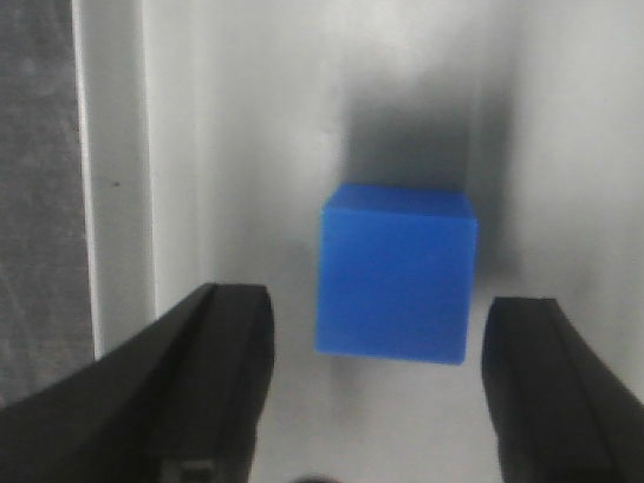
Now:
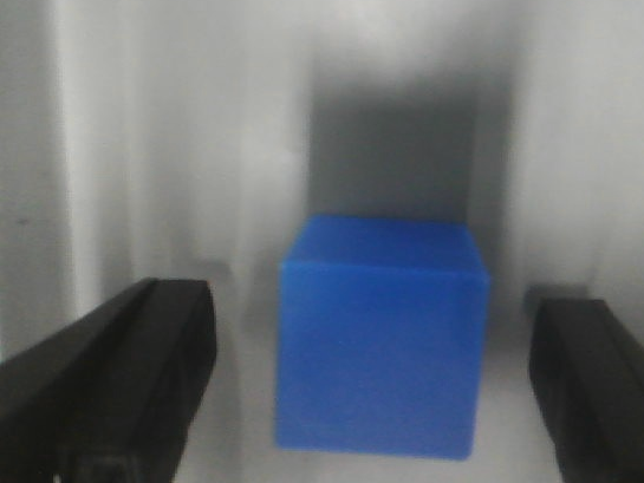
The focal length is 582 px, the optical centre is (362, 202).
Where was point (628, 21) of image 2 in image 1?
[596, 25]
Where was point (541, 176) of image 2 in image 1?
[528, 152]
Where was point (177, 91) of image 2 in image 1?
[237, 85]
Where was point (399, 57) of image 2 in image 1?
[412, 56]
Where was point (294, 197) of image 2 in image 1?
[328, 170]
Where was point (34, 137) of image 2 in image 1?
[125, 123]
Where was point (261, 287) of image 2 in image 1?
[302, 243]
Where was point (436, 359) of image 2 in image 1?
[439, 289]
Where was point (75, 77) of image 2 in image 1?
[157, 75]
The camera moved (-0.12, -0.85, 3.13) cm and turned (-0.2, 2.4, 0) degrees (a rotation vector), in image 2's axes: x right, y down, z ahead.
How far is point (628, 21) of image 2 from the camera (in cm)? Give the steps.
Same point in image 1: (596, 25)
Lens distortion: small
Without the rotation = (596, 25) rotated by (0.2, -2.4, 0) degrees = (568, 26)
Shift in x = 568 - 628 = -60 px
Pixels from centre = 568 - 362 = 206 px
Depth = (focal length * move right - pixels from centre * move ahead) / shift = (582 * (-0.12) - 206 * 3.13) / (-60) = (-69.84 - 644.78) / (-60) = -714.62 / (-60) = 11.9 cm
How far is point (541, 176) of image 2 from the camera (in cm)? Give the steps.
Same point in image 1: (528, 152)
Lens distortion: small
Without the rotation = (528, 152) rotated by (0.2, -2.4, 0) degrees = (502, 151)
Shift in x = 502 - 541 = -39 px
Pixels from centre = 502 - 362 = 140 px
Depth = (focal length * move right - pixels from centre * move ahead) / shift = (582 * (-0.12) - 140 * 3.13) / (-39) = (-69.84 - 438.2) / (-39) = -508.04 / (-39) = 13.0 cm
